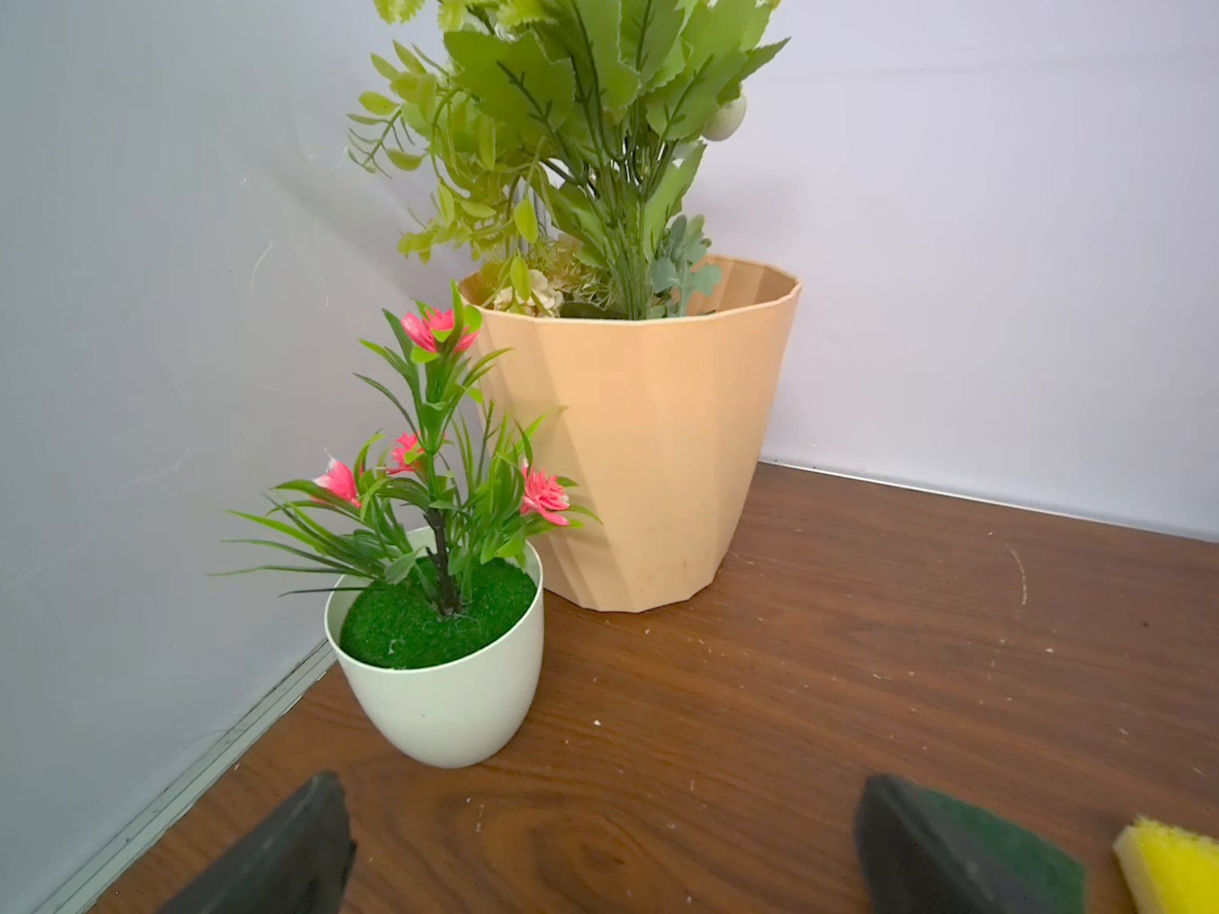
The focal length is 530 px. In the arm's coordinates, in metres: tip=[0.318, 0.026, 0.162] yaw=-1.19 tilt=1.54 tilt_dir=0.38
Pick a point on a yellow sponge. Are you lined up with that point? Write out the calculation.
Yellow sponge: at (1185, 872)
Where the gripper would land if lowered straight down: below the image
Gap right in the image ≈ 0.229 m
Gap up in the image ≈ 0.050 m
Image right, in the arm's axes = (cos(yaw), sin(yaw)) = (cos(-1.19), sin(-1.19)) = (0.372, -0.928)
Image up, in the arm's axes = (-sin(yaw), cos(yaw)) = (0.928, 0.372)
Move = gap right * image right + gap up * image up = 0.229 * (0.372, -0.928) + 0.050 * (0.928, 0.372) = (0.132, -0.194) m
Goal = tip + move = (0.318, 0.026) + (0.132, -0.194) = (0.450, -0.168) m
Distance to move = sqrt(0.132^2 + (-0.194)^2) = 0.235 m
Lined up (within 0.02 m)? 0.235 >= 0.02, so no
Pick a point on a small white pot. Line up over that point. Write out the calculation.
Small white pot: at (448, 711)
Where the gripper would land if lowered straight down: below the image
Gap right in the image ≈ -0.062 m
Gap up in the image ≈ 0.095 m
Image right, in the arm's axes = (cos(yaw), sin(yaw)) = (cos(-1.19), sin(-1.19)) = (0.372, -0.928)
Image up, in the arm's axes = (-sin(yaw), cos(yaw)) = (0.928, 0.372)
Move = gap right * image right + gap up * image up = -0.062 * (0.372, -0.928) + 0.095 * (0.928, 0.372) = (0.065, 0.093) m
Goal = tip + move = (0.318, 0.026) + (0.065, 0.093) = (0.383, 0.119) m
Distance to move = sqrt(0.065^2 + 0.093^2) = 0.113 m
Lined up before the move (within 0.02 m)? 0.113 >= 0.02, so no
